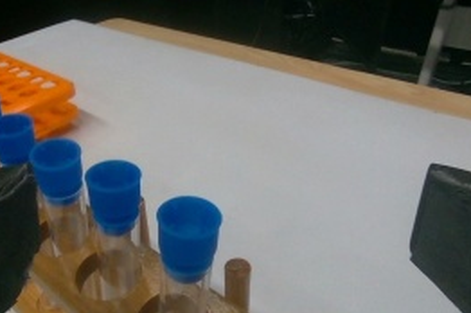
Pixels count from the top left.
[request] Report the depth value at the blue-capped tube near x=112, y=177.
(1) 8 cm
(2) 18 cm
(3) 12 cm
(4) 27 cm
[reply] 3
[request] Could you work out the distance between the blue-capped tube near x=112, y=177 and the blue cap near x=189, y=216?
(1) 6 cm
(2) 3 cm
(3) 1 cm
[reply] 2
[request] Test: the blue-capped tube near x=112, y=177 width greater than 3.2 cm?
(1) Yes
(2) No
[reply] 2
